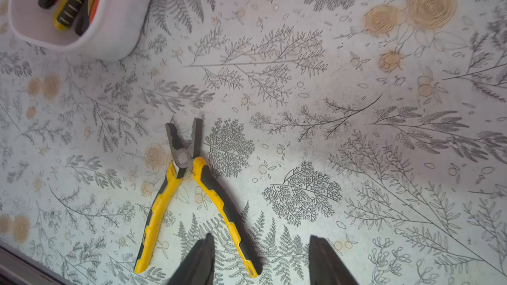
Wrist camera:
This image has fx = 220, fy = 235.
Laying a cloth over one half of the frame, right or left, which half leaves the part of the white storage box near (107,41) uncovered?

Right

Which way should I slide the picture under the crop box to centre the white storage box near (107,41), left or right?

Right

